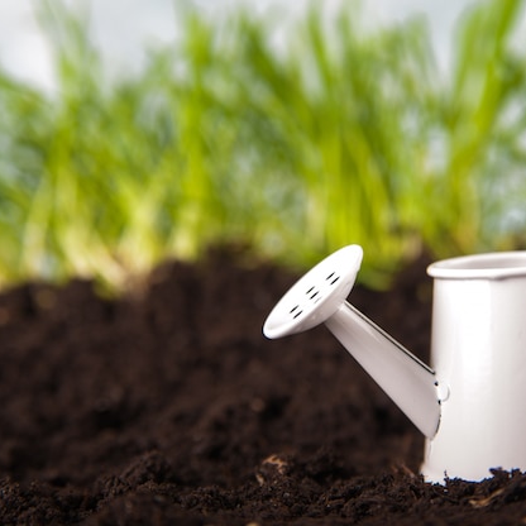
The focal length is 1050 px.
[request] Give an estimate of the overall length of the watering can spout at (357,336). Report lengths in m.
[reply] about 0.05 m
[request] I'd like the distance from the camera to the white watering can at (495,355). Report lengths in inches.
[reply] about 10 in
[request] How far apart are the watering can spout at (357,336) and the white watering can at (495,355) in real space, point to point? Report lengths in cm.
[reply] about 3 cm
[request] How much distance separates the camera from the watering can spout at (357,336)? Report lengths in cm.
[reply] about 26 cm
